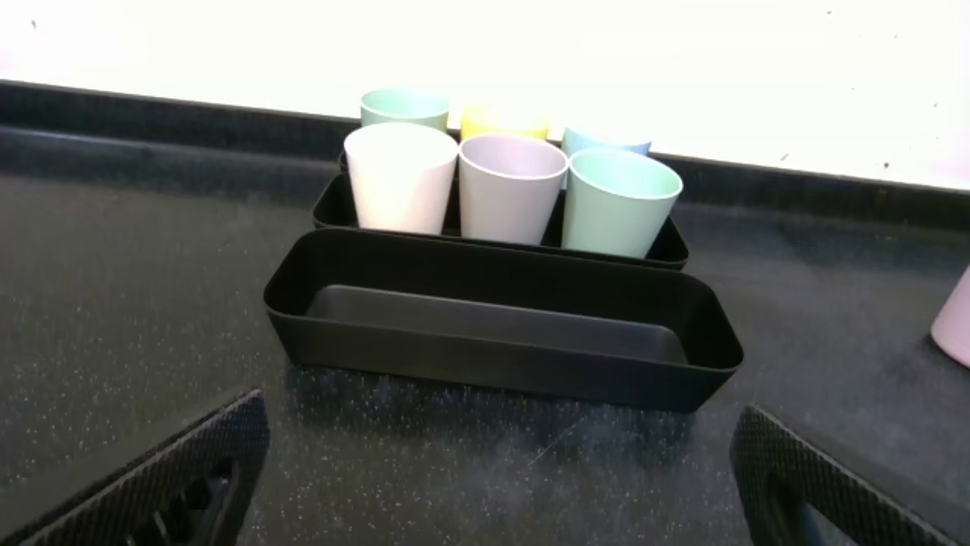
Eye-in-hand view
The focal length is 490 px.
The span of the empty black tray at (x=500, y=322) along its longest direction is 28.7 cm.
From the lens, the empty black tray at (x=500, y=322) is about 35.4 cm away.
